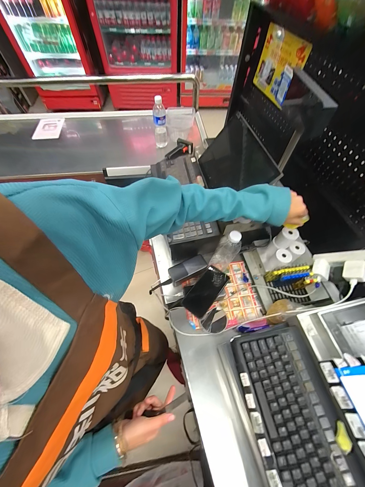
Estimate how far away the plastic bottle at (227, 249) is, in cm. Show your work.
Opposite edges: (238, 231), (218, 269)
True size ≈ 13.5 cm
Size in pixels = √((238 − 218)² + (269 − 231)²) = 43 px
Focal length ≈ 190 px
Depth = focal length × true size ÷ size in pixels = 190 × 13.5 ÷ 43 = 59.7 cm
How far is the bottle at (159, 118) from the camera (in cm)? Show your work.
Opposite edges: (157, 95), (162, 148)
True size ≈ 27.0 cm
Size in pixels = √((162 − 157)² + (148 − 95)²) = 53 px
Depth = focal length × true size ÷ size in pixels = 190 × 27.0 ÷ 53 = 96.8 cm
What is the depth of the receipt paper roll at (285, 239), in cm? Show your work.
Opposite edges: (275, 246), (296, 228)
True size ≈ 8.4 cm
Size in pixels = √((296 − 275)² + (246 − 228)²) = 28 px
Depth = focal length × true size ÷ size in pixels = 190 × 8.4 ÷ 28 = 57.0 cm
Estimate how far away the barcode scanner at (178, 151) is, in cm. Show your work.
Opposite edges: (164, 156), (193, 148)
True size ≈ 15.6 cm
Size in pixels = √((193 − 164)² + (156 − 148)²) = 30 px
Depth = focal length × true size ÷ size in pixels = 190 × 15.6 ÷ 30 = 98.8 cm
